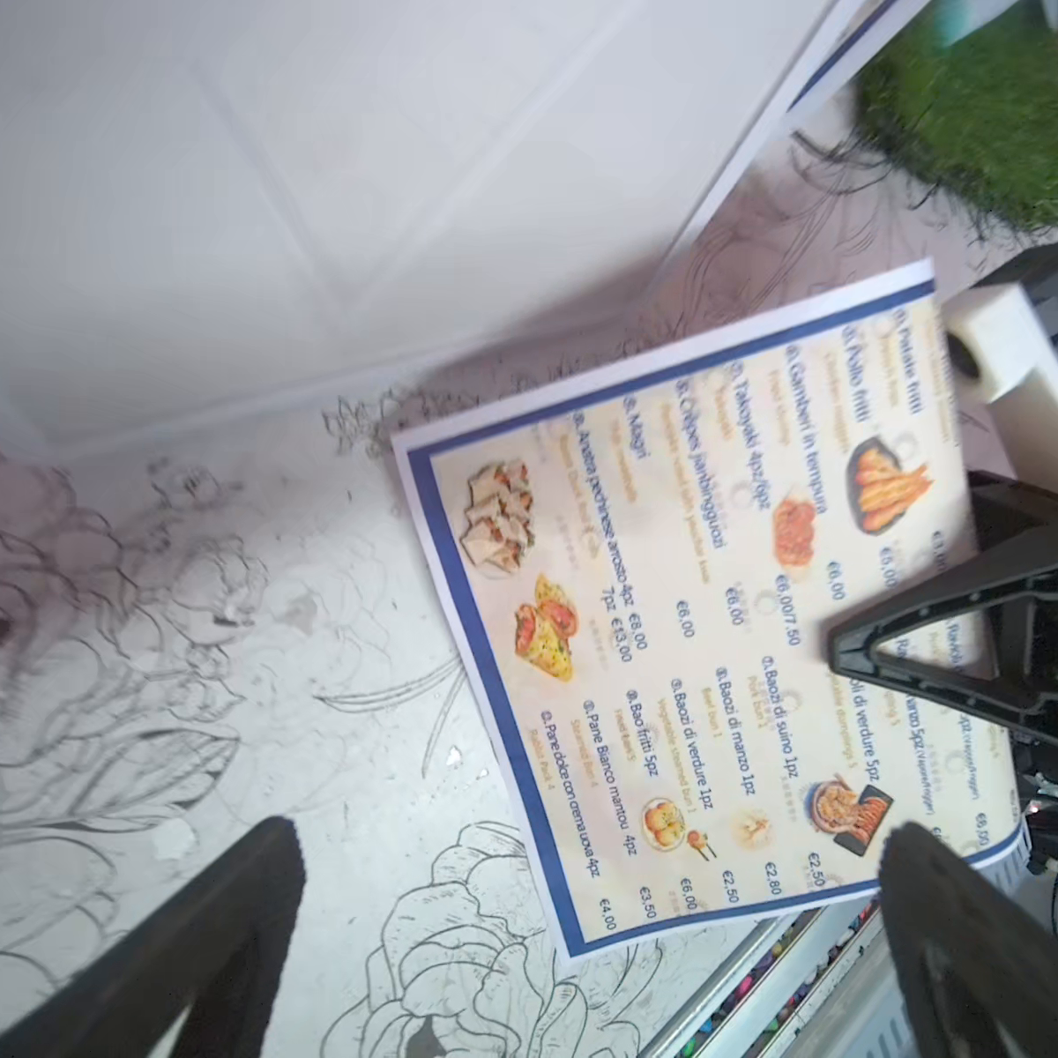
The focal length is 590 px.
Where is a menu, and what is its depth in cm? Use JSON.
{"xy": [661, 512], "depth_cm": 20.7}
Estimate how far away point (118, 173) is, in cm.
10.1
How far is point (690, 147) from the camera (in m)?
0.183
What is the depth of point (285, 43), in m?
0.092
